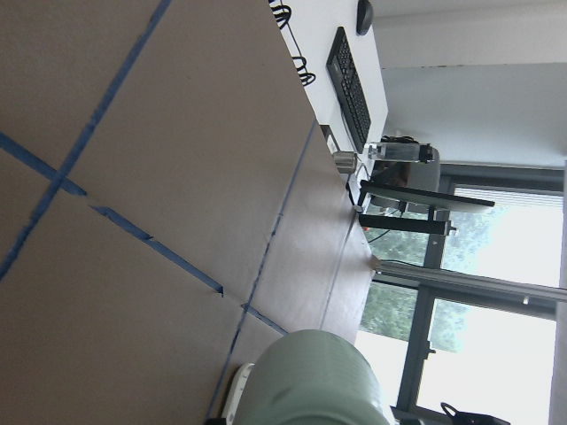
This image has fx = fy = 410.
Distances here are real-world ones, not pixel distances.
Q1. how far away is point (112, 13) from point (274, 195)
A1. approx 39.2cm

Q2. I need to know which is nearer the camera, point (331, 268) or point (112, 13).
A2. Pretty sure it's point (112, 13).

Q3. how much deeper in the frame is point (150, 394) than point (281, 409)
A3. I'd say 36.1cm.

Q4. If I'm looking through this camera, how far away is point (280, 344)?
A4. Around 17.4cm.

